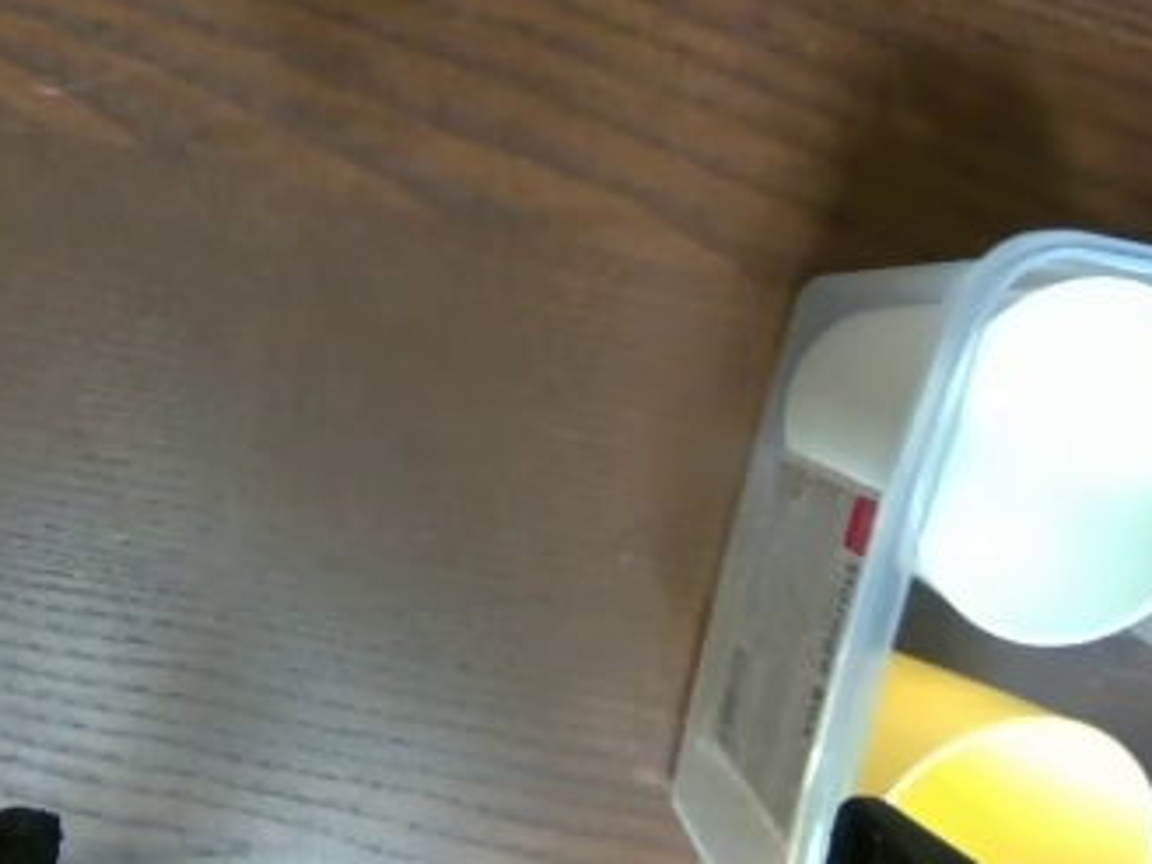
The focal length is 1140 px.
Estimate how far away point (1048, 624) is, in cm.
24.2
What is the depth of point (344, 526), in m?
0.31
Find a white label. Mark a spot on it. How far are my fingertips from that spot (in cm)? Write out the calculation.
Where the fingertips would meet: pixel (405, 862), depth ≈ 9.5 cm
White label: pixel (779, 617), depth ≈ 27.7 cm
Forward = object depth − fingertip depth = 27.7 − 9.5 = 18.2 cm
Right of the fingertips ≈ 8.9 cm
Down from the fingertips ≈ 0.4 cm
Straight-line distance = √(forward² + right² + down²) = √(18.2² + 8.9² + 0.4²) = 20.3 cm
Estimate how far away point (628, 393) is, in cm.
31.1
